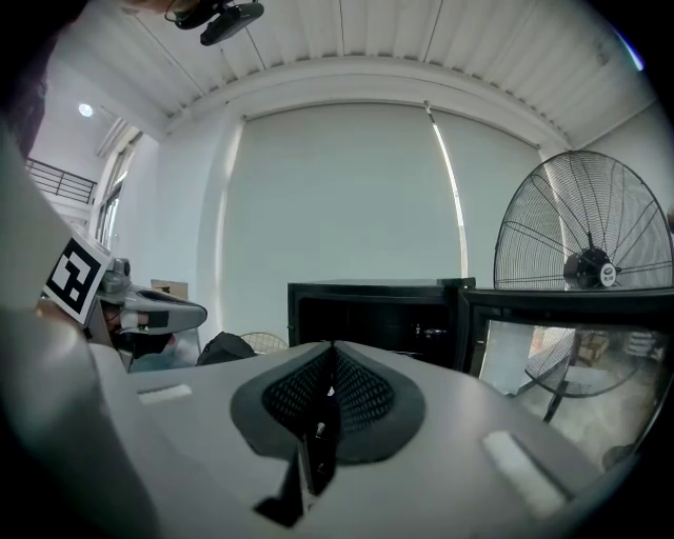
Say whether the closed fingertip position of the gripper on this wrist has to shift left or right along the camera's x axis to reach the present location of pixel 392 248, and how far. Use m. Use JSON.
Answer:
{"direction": "right", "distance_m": 0.368}

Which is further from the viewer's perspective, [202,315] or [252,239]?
[252,239]

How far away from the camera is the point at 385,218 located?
964 mm

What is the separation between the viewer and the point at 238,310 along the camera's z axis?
3.456 feet

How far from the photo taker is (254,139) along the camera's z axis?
3.717ft

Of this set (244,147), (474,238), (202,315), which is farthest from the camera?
(244,147)

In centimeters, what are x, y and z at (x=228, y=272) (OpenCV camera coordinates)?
(-80.2, 6.3, 107.7)

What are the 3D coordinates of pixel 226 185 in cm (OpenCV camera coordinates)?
(-90.4, -66.1, 112.0)

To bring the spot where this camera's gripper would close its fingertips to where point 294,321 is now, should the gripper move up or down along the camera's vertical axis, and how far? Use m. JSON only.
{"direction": "down", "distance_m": 0.090}

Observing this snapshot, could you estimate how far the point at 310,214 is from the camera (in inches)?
40.34

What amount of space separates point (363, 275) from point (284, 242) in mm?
560

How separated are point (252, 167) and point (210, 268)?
87.0cm

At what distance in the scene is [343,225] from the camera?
99.7 cm

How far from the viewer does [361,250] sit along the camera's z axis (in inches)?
38.49

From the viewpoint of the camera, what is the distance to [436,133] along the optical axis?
0.941 metres

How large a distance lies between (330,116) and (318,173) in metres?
0.610

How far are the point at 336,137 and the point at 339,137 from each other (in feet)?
0.080

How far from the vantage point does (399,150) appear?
96.9 centimetres

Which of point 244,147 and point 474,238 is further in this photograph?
point 244,147

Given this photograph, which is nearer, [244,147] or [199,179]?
[199,179]

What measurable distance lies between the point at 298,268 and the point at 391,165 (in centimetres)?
95.5

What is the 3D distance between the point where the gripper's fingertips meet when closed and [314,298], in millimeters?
268

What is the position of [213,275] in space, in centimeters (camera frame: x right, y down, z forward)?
(-91.2, 8.7, 103.5)

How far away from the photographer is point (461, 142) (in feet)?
2.967

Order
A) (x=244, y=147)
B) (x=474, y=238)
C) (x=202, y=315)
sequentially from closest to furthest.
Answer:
(x=202, y=315), (x=474, y=238), (x=244, y=147)

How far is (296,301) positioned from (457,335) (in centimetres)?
35.0

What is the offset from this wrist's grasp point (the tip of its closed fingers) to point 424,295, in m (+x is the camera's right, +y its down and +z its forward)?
(0.181, 0.007, 0.172)
